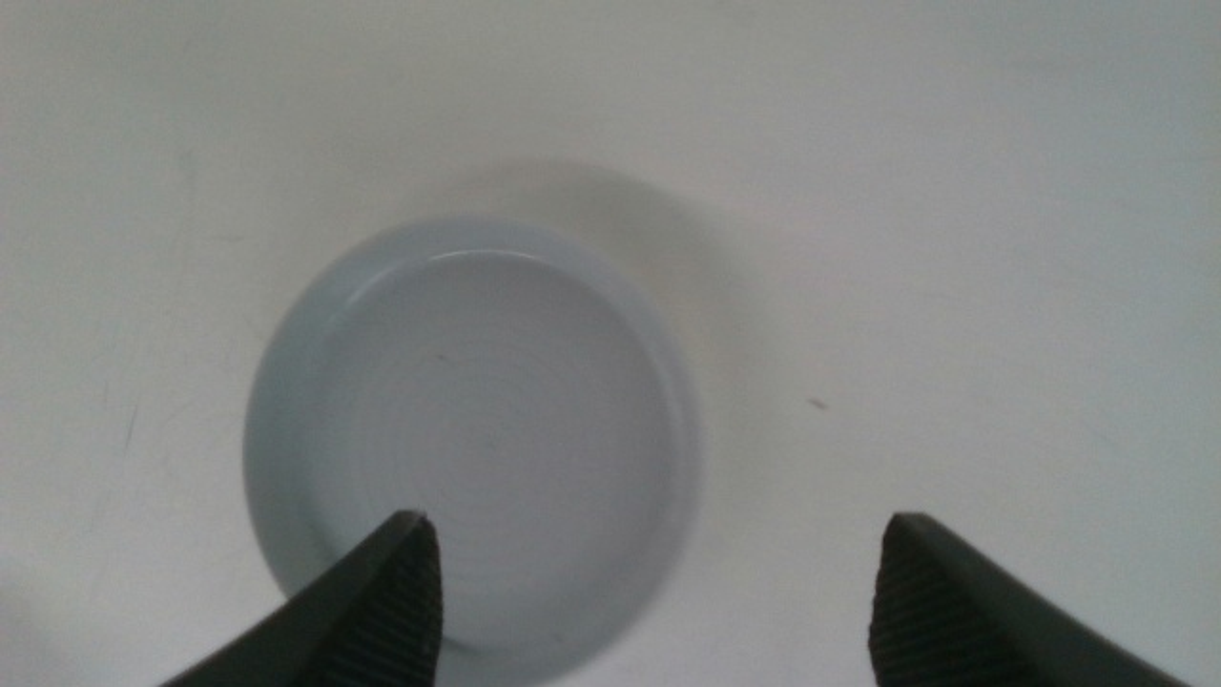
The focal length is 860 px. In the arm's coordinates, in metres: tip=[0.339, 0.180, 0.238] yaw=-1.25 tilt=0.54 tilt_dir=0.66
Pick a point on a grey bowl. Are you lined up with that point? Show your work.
Grey bowl: at (474, 437)
Spot straight below the gripper: (735, 519)
Error right in the picture ≈ -0.099 m
Error up in the picture ≈ 0.030 m
Picture right, in the arm's axes = (cos(yaw), sin(yaw)) = (cos(-1.25), sin(-1.25)) = (0.315, -0.949)
Picture up, in the arm's axes = (-sin(yaw), cos(yaw)) = (0.949, 0.315)
Move = error right · picture right + error up · picture up = -0.099 · (0.315, -0.949) + 0.030 · (0.949, 0.315) = (-0.003, 0.103) m
Goal = tip + move = (0.339, 0.180) + (-0.003, 0.103) = (0.336, 0.283) m
Length of the move = √((-0.003)² + 0.103²) = 0.103 m
Lined up (within 0.02 m)? 0.103 ≥ 0.02, so no
